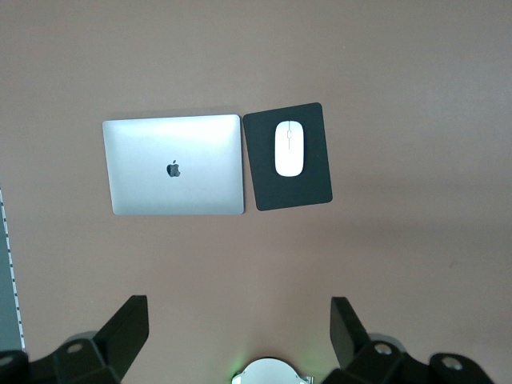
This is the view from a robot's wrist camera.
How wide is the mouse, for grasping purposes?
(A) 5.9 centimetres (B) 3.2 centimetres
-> A
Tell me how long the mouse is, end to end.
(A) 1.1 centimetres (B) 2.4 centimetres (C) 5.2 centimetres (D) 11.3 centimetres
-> D
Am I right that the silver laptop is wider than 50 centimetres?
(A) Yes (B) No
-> B
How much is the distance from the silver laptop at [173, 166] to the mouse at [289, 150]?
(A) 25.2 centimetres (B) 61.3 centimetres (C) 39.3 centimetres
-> A
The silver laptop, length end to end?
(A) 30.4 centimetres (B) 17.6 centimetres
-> A
